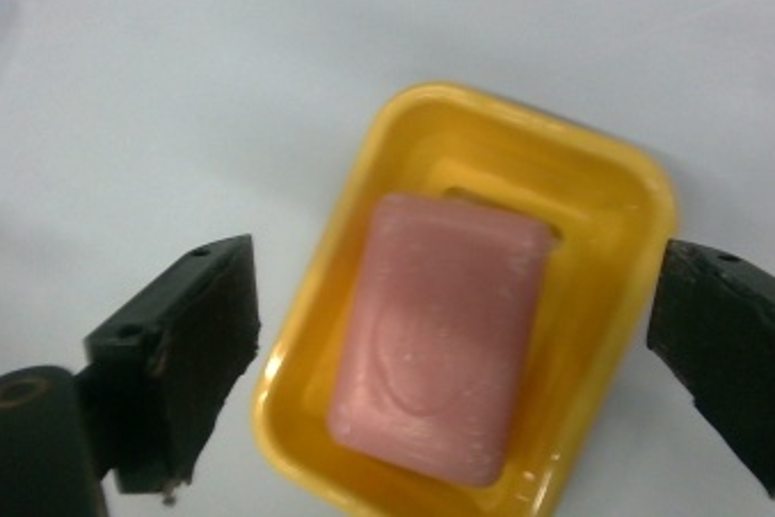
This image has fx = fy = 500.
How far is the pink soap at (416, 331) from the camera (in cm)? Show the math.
True size ≈ 5.1 cm
Endpoints: (349, 315), (524, 357)
Apparent size = √((524 - 349)² + (357 - 315)²) = 180 px
Depth = focal length × true size / apparent size = 500 × 5.1 / 180 = 14.2 cm
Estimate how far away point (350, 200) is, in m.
0.152
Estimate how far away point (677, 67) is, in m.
0.170
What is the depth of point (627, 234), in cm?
14.6
